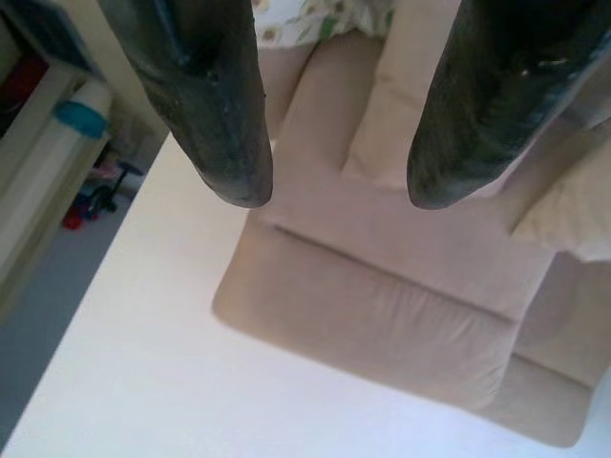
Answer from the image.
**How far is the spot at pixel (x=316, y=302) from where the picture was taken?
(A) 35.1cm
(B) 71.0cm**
(B) 71.0cm

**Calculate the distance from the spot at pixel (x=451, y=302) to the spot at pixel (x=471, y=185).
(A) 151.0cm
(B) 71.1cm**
(B) 71.1cm

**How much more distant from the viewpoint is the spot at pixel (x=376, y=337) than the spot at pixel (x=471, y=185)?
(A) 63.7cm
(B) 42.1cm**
(A) 63.7cm

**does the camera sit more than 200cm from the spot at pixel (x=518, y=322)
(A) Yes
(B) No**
(B) No

